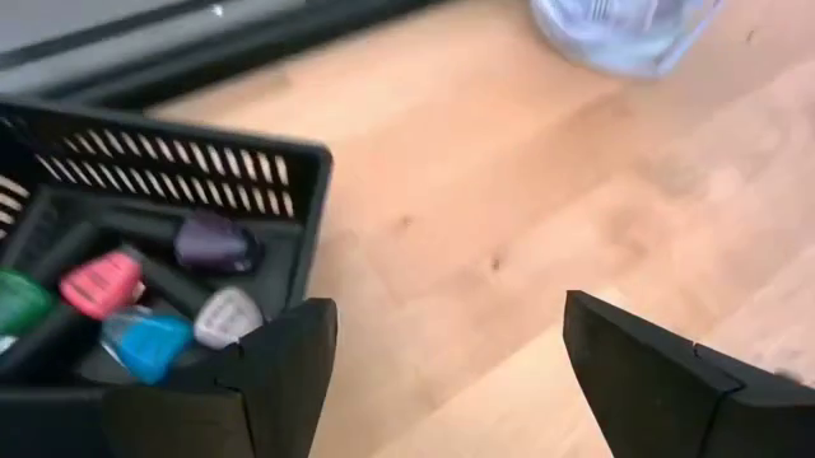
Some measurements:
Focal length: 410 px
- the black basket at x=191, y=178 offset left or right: Left: 11 centimeters.
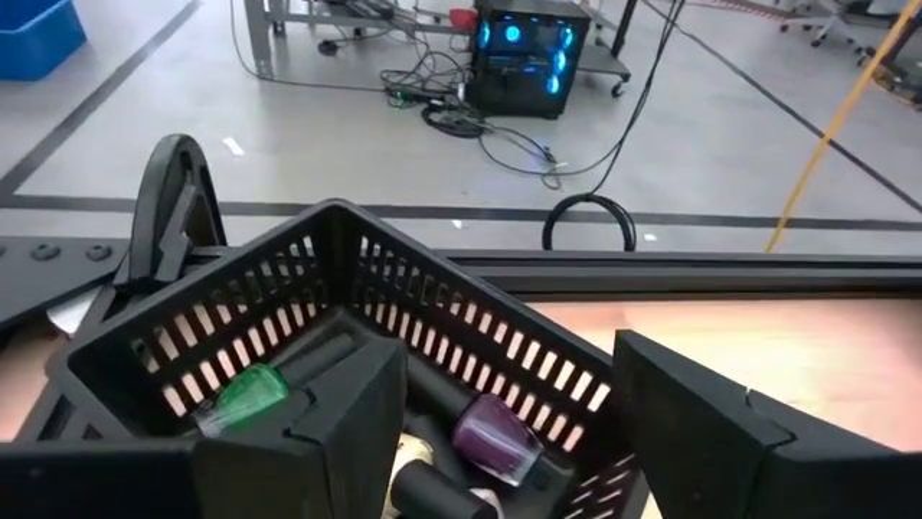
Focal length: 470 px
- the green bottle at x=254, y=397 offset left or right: Left: 9 centimeters.
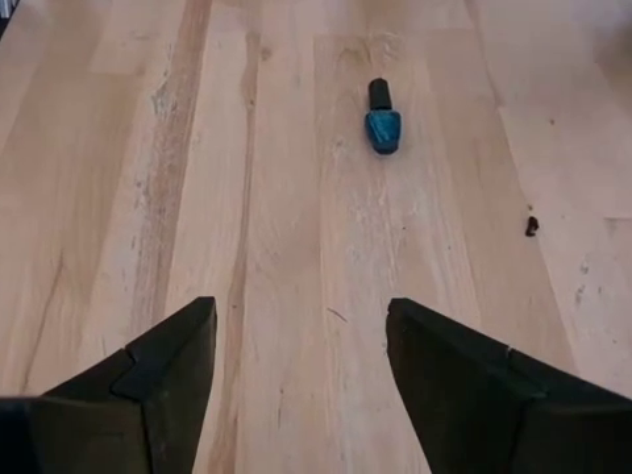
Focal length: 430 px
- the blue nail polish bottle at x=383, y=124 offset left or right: Right: 8 centimeters.
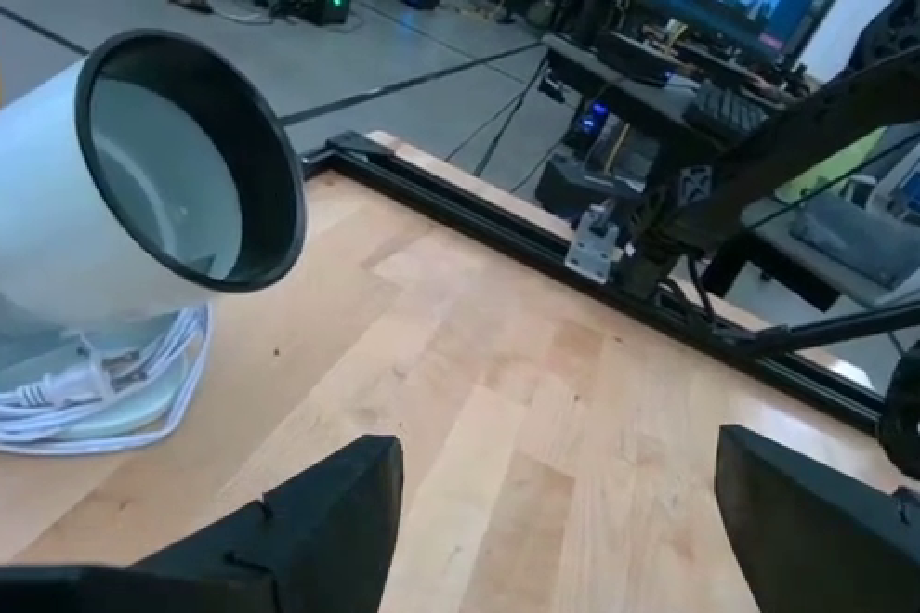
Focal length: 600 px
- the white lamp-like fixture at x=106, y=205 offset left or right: Left: 15 centimeters.
